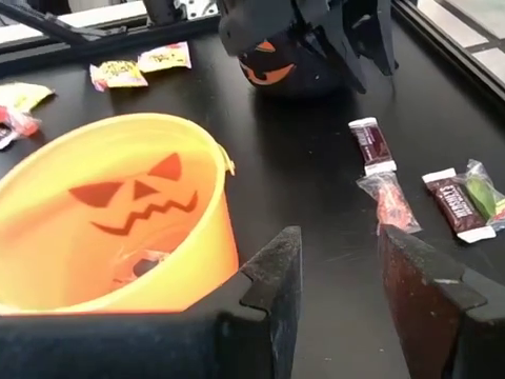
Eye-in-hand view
1. Find the left/right offset of the orange plastic pumpkin cup located at column 101, row 236 relative to the tips of the gripper. A rough figure will do. Use a full sentence.
For the fingers to line up with the orange plastic pumpkin cup located at column 101, row 236, the hand should shift 18 cm to the left.
2. Camera-to-orange plastic pumpkin cup located at column 101, row 236 range? A rough figure will do. Use a full sentence.
The distance between the lens and the orange plastic pumpkin cup located at column 101, row 236 is 28 cm.
